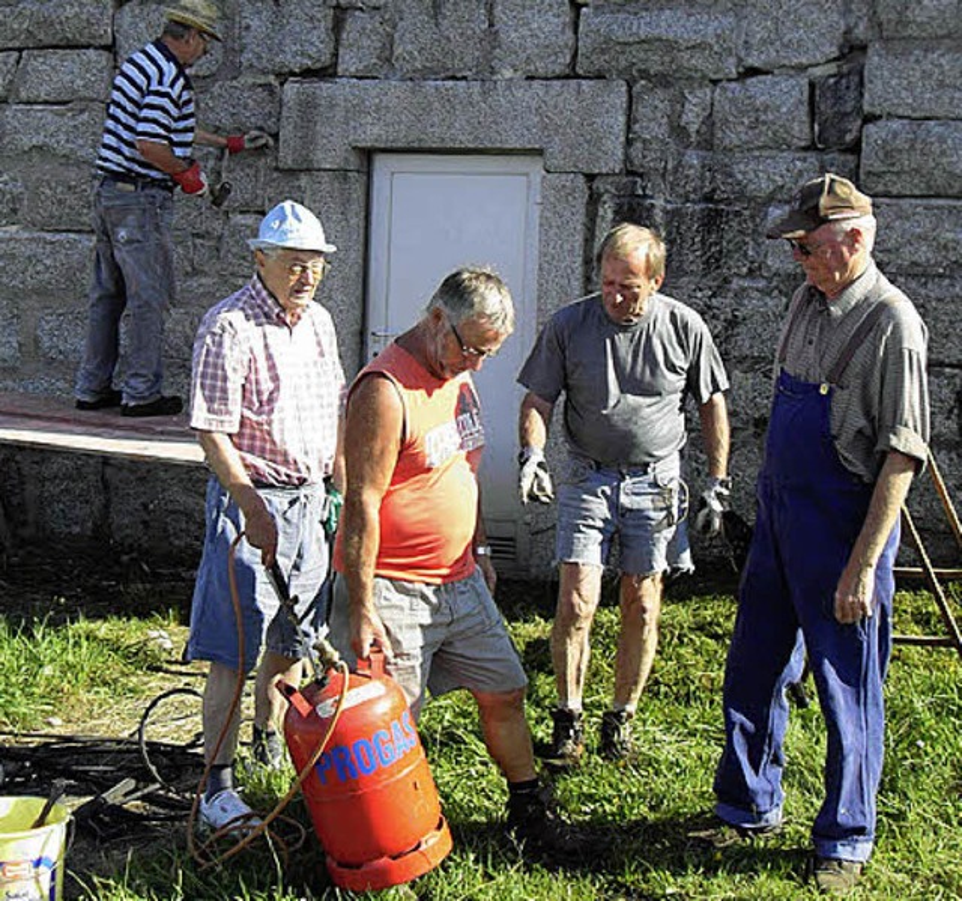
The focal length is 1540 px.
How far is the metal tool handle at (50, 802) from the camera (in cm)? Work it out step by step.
Edges: (62, 780), (37, 828)
Actual size ≈ 13.3 cm
Size in pixels = √((62 - 37)² + (828 - 780)²) = 54 px
Depth = focal length · actual size / size in pixels = 1540 · 13.3 / 54 = 379.3 cm
